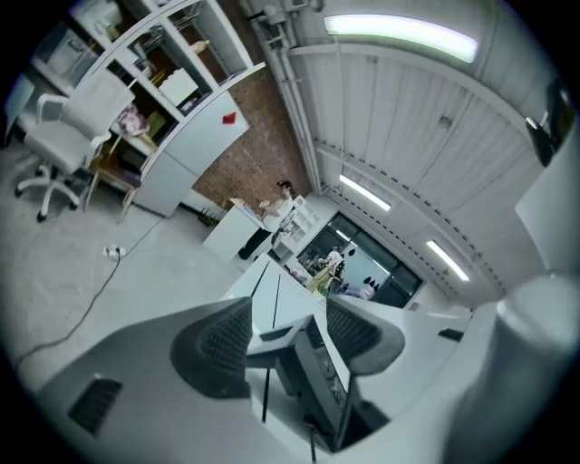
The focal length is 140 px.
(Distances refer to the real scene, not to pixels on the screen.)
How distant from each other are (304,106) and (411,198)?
2.760 meters

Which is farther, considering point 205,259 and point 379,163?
point 379,163

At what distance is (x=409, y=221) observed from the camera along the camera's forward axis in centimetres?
263.9

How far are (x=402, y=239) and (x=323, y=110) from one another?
390.8 cm

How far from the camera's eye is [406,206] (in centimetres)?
239.0

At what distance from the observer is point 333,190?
14.680 ft

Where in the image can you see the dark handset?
[312, 372]

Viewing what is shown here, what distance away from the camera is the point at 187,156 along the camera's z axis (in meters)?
1.182

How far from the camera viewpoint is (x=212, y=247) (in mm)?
1817

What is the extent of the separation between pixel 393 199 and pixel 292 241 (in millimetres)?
2862

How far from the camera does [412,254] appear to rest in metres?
3.301

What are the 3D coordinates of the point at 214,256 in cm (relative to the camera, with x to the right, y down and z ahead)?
(-107.7, 35.4, 177.3)

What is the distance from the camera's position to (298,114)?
206.8 centimetres

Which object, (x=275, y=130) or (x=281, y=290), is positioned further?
(x=275, y=130)

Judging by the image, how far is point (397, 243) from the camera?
354.3 cm

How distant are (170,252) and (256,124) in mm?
2367

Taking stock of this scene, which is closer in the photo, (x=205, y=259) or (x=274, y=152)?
(x=205, y=259)

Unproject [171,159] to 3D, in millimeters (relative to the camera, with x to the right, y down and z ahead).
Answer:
(-1255, -769, 1076)
